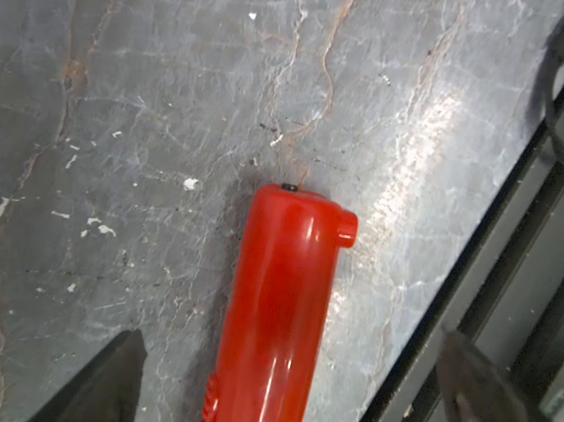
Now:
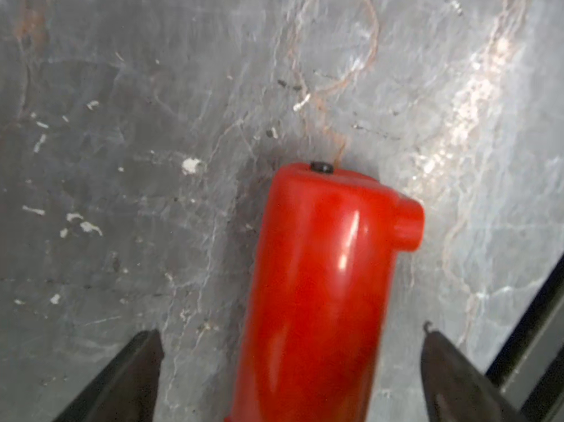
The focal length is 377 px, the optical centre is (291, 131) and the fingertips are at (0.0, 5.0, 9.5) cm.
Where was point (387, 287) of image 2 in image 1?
[331, 277]
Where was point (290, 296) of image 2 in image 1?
[262, 287]
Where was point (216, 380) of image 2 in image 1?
[200, 355]
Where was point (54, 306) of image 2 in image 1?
[70, 293]
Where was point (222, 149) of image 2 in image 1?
[215, 172]
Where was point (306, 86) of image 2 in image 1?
[280, 128]
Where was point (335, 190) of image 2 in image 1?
[298, 203]
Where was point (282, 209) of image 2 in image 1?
[259, 218]
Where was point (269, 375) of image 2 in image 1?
[243, 350]
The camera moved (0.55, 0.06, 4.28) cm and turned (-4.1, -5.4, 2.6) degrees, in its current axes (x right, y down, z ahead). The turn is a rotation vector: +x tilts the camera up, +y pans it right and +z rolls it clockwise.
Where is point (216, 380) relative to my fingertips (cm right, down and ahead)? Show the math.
In image 1: (200, 355)
Lens distortion: small
Corrected for the turn = (200, 355) rotated by (4.1, 5.4, -2.6) degrees = (249, 320)
Disparity in y = 320 - 380 = -60 px
Pixels from centre = 320 - 131 = 189 px
Depth = (focal length * move down - pixels from centre * move ahead) / disparity = (377 * 0.06 - 189 * 4.28) / (-60) = (22.62 - 808.92) / (-60) = -786.3 / (-60) = 13.1 cm
Right of the camera ≈ -2.6 cm
Down from the camera ≈ 8.1 cm
From the fingertips = (right, down, depth) - fingertips = (-2.6, 8.1, 13.1) - (0.0, 5.0, 9.5) = (-2.6, 3.1, 3.6) cm
Between the fingers? no
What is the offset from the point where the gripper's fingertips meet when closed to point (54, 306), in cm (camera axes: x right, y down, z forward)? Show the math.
In image 1: (70, 293)
Lens distortion: small
Corrected for the turn = (70, 293) rotated by (4.1, 5.4, -2.6) degrees = (127, 264)
Disparity in x = 127 - 54 = 73 px
Pixels from centre = 127 - 291 = -164 px
Depth = (focal length * move right - pixels from centre * move ahead) / disparity = (377 * 0.55 - (-164) * 4.28) / 73 = (207.35 - (-701.92)) / 73 = 909.27 / 73 = 12.5 cm
Right of the camera ≈ -7.8 cm
Down from the camera ≈ 5.5 cm
From the fingertips = (right, down, depth) - fingertips = (-7.8, 5.5, 12.5) - (0.0, 5.0, 9.5) = (-7.8, 0.5, 3.0) cm
Between the fingers? no
